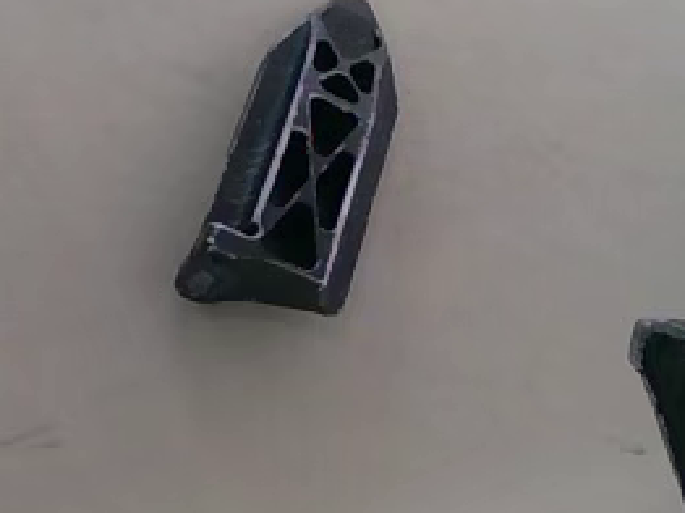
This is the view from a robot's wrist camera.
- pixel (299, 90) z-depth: 7 inches
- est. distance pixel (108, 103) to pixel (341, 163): 2 inches
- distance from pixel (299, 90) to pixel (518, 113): 2 inches
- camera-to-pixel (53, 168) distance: 7 inches
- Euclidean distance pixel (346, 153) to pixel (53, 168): 2 inches
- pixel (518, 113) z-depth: 8 inches
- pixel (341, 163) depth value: 7 inches
